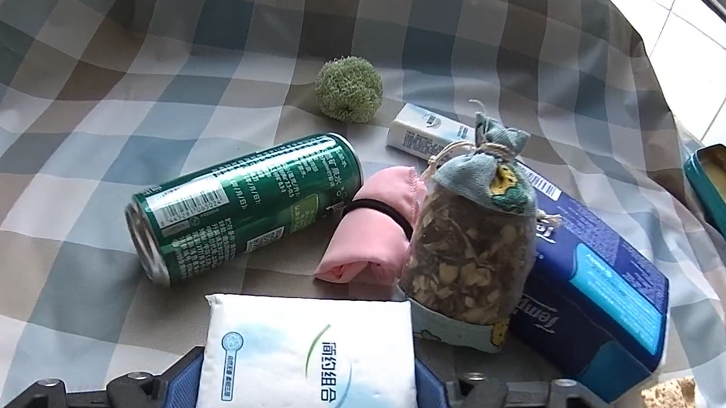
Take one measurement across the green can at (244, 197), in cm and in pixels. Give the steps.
Actual span: about 5.3 cm
Endpoints: (230, 160), (262, 246)
Span in pixels = sqrt((262 - 230)^2 + (246 - 160)^2) = 92 px
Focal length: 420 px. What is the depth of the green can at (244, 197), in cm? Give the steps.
Depth = focal length * actual span / span in pixels = 420 * 5.3 / 92 = 24.2 cm
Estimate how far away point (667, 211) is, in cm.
37.0
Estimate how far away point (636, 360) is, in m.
0.177
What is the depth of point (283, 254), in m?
0.255
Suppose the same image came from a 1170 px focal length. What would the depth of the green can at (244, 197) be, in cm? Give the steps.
Depth = focal length * actual span / span in pixels = 1170 * 5.3 / 92 = 67.4 cm
